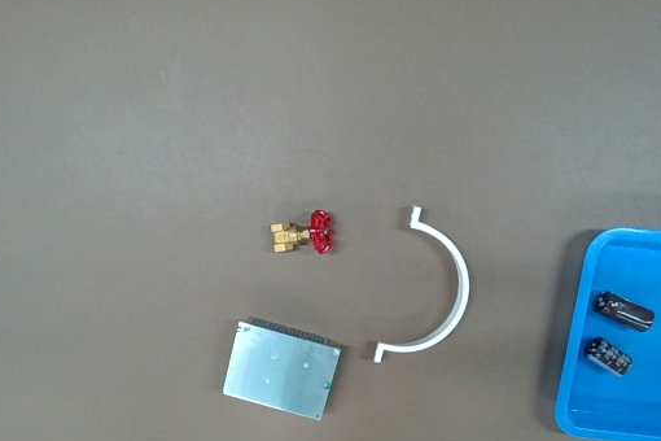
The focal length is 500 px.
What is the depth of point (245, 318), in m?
0.66
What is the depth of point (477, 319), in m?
0.64
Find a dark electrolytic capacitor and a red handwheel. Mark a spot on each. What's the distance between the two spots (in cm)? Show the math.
Dark electrolytic capacitor: at (616, 308), depth: about 59.2 cm
Red handwheel: at (319, 221), depth: about 58.5 cm
Gap across the image: about 36.7 cm
Depth gap = 59.2 - 58.5 = 0.7 cm
Total distance = sqrt(gap across the image^2 + depth gap^2) = sqrt(36.7^2 + 0.7^2) = 36.7 cm
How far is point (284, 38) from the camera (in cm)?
59.0
